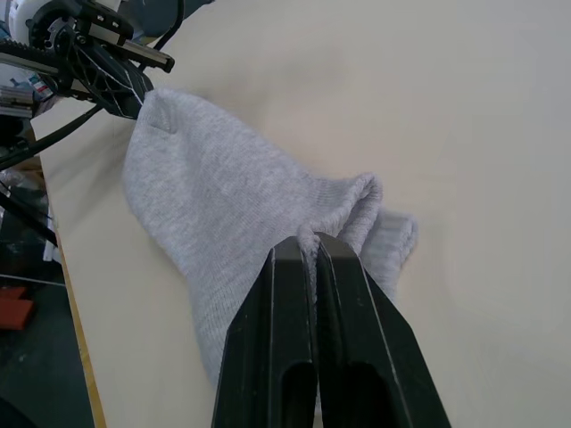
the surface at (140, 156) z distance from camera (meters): 0.18
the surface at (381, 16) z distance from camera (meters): 0.28
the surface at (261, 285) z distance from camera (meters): 0.07
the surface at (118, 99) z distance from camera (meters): 0.21
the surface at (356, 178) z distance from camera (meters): 0.13
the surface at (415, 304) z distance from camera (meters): 0.11
